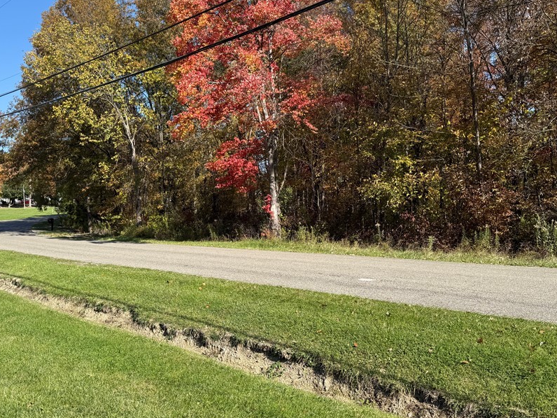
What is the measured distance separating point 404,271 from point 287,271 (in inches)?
105

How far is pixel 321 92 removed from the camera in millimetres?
17439

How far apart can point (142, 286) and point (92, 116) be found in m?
17.6

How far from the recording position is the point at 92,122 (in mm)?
23082

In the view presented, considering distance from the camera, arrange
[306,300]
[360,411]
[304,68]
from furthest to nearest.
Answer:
[304,68]
[306,300]
[360,411]

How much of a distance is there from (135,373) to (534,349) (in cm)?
455

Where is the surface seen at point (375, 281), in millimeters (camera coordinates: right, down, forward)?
(1948, 1450, 8662)

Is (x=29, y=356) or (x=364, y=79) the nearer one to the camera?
(x=29, y=356)

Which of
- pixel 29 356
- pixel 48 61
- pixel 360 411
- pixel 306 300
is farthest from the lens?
pixel 48 61

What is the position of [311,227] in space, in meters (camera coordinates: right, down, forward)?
(1.37, 0.75, 17.72)

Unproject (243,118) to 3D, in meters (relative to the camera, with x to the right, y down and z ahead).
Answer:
(-1.49, -3.87, 17.90)

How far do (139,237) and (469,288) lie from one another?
19.4 meters

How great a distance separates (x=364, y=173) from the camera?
17663 mm

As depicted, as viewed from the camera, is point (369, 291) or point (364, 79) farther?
point (364, 79)

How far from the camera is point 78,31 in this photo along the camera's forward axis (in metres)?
24.0

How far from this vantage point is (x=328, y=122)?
60.3ft

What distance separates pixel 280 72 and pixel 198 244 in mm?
8246

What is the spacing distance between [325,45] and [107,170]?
596 inches

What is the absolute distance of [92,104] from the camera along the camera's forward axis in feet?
85.2

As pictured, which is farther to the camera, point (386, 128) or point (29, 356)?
point (386, 128)

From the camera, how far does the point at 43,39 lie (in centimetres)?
2385

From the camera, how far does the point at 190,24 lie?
56.4 ft

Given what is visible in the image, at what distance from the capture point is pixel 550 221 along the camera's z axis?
43.1 ft
